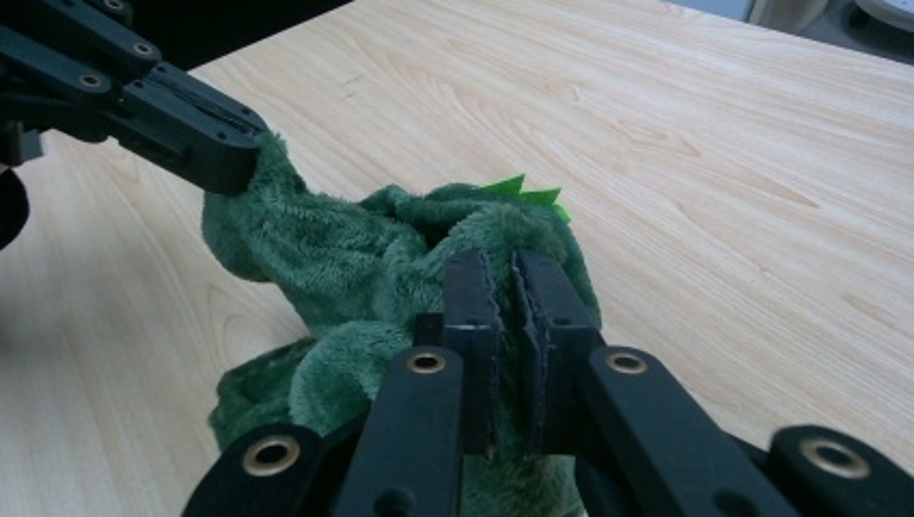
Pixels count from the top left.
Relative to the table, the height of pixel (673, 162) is 0 cm.
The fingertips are 11 cm off the table.
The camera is 20 cm above the table.
